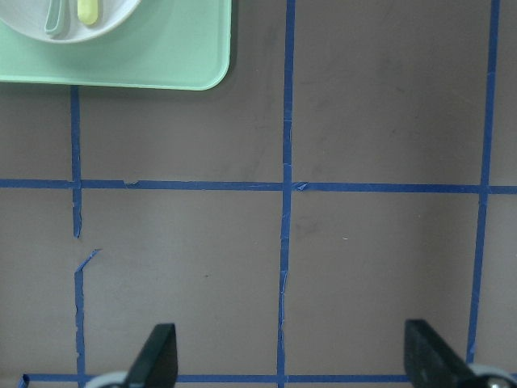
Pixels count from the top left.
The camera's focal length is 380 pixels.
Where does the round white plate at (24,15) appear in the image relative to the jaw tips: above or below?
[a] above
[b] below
[a]
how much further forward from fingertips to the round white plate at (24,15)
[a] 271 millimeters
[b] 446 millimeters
[a]
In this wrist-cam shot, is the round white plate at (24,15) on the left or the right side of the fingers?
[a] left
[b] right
[a]
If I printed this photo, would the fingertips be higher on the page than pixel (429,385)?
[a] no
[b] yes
[b]
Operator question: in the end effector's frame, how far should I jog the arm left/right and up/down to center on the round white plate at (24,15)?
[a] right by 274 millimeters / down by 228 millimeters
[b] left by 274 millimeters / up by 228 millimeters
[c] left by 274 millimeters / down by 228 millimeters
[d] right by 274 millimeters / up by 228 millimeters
[b]
